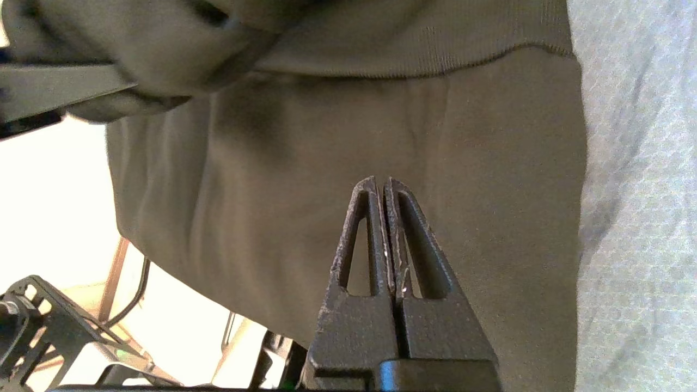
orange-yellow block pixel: not in frame
